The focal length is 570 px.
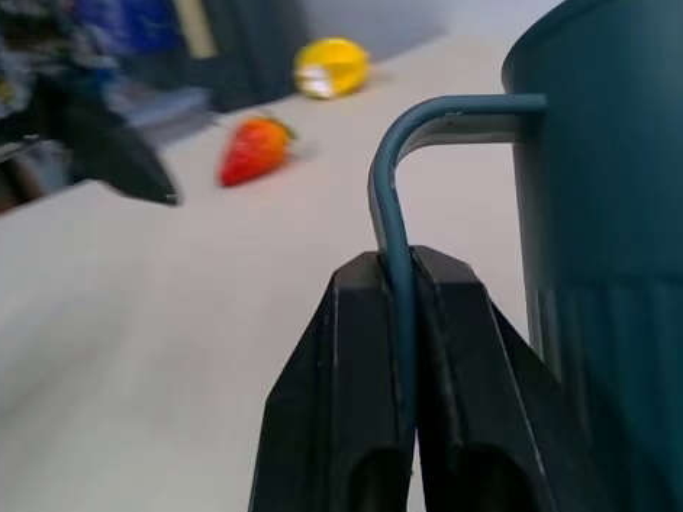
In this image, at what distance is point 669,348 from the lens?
0.077m

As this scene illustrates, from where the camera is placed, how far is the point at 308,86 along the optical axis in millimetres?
739

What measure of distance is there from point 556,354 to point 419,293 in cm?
2.9

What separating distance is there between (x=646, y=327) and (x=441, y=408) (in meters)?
0.037

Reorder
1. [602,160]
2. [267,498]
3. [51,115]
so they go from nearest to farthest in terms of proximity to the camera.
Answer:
[267,498] < [602,160] < [51,115]

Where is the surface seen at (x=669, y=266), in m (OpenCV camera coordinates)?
(0.045, 0.001, 0.077)

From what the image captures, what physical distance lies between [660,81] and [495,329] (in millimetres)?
43

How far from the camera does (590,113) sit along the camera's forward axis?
84 millimetres

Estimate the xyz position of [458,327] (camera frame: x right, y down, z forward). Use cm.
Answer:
(1.5, 0.9, 7.1)

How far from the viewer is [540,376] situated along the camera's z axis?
68mm

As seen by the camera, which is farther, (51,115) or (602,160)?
(51,115)

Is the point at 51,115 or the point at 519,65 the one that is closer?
the point at 519,65

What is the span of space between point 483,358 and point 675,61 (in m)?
0.051

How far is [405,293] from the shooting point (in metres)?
0.078

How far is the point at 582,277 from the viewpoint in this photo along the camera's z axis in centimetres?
8.7

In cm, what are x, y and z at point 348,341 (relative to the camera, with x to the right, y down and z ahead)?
(0.1, 1.0, 6.9)

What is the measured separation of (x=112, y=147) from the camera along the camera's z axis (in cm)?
21.1

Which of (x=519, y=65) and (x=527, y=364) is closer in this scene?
(x=527, y=364)

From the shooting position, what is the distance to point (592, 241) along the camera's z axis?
0.278 ft

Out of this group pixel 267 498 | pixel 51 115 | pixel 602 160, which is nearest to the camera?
pixel 267 498

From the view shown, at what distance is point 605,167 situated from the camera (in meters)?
0.083
